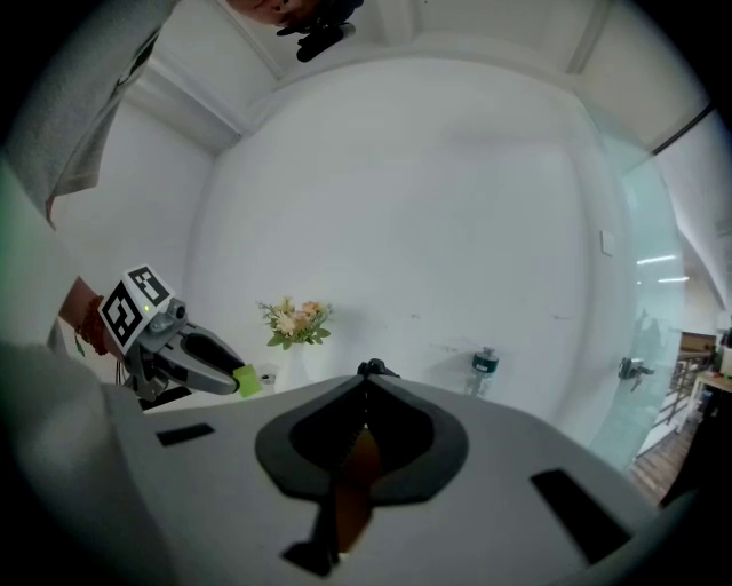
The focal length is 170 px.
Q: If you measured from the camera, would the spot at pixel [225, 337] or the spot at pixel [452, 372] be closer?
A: The spot at pixel [452, 372]
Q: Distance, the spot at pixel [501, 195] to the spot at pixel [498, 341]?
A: ~18.3 inches
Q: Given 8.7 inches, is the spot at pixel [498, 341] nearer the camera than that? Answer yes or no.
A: No
